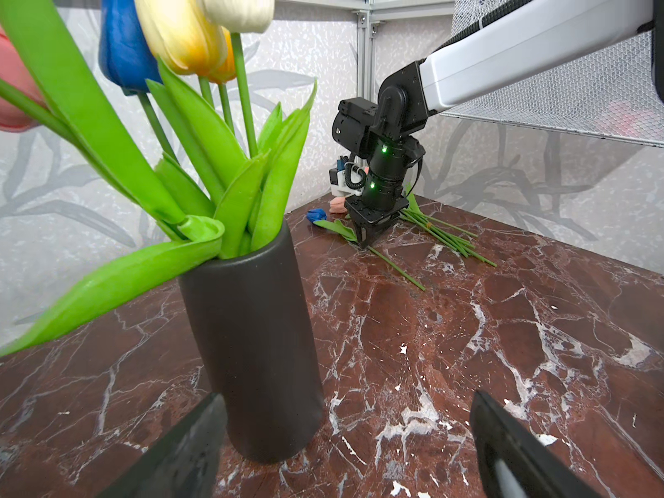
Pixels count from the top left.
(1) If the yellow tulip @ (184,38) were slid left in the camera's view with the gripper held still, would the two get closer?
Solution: no
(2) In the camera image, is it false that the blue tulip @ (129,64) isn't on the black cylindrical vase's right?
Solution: no
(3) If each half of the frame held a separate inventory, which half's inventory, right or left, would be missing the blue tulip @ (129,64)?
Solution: right
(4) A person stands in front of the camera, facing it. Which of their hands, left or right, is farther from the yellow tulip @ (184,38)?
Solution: left
